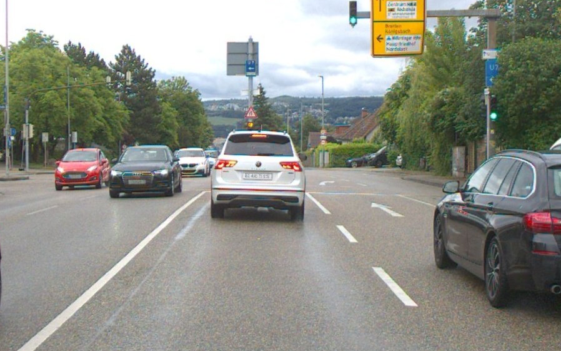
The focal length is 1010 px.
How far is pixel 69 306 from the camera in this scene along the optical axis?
9.35 m

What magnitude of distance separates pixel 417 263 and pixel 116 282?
416 cm

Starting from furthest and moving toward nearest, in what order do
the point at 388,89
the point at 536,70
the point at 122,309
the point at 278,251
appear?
the point at 388,89 > the point at 536,70 > the point at 278,251 > the point at 122,309

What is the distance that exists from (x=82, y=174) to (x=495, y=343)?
98.8ft

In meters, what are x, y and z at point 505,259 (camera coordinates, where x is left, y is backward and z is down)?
(-2.13, -9.73, 0.76)

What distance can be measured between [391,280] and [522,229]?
2.90 metres

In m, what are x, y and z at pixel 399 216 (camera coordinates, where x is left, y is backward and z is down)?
(-2.48, -21.30, 0.80)

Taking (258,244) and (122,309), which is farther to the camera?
(258,244)

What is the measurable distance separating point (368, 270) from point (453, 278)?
1.11 metres

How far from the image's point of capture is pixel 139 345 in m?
7.64

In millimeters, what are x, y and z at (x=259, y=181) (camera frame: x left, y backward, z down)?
(391, -18712, 111)

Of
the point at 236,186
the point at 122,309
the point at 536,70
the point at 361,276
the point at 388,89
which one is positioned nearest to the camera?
the point at 122,309

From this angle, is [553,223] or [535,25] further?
[535,25]

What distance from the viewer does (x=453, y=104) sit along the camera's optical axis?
4714 cm

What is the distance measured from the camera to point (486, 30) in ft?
129

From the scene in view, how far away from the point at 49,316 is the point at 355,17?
2900 centimetres

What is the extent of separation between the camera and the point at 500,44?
3989 centimetres

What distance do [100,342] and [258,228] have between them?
9817 millimetres

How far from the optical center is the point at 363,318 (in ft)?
29.4

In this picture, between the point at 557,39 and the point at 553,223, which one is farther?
the point at 557,39

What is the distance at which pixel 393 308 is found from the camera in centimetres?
954

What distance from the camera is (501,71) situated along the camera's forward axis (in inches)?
1421

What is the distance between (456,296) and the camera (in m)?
10.3
